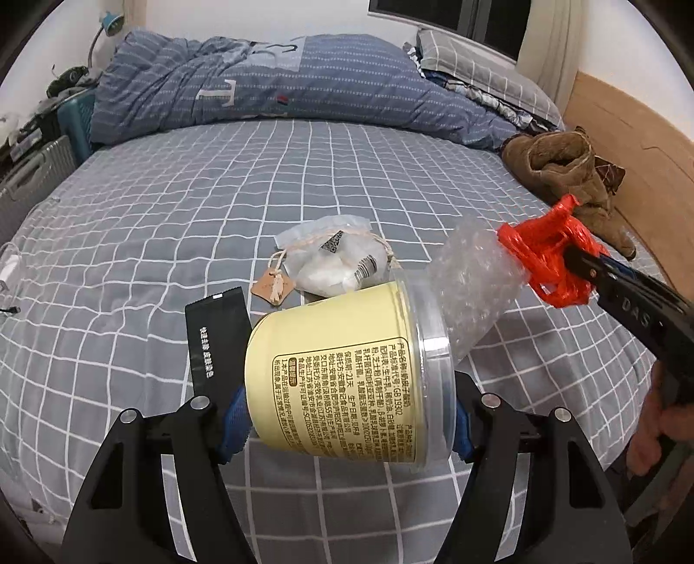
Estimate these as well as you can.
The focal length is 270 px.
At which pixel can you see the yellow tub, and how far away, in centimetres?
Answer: (x=338, y=373), 7.8cm
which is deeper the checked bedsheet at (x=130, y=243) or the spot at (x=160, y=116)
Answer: spot at (x=160, y=116)
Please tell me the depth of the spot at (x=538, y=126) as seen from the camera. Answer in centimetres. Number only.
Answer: 68.9
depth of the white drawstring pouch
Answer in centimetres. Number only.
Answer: 23.3
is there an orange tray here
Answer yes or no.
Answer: no
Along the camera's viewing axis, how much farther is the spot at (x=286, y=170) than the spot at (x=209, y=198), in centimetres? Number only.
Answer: 8.6
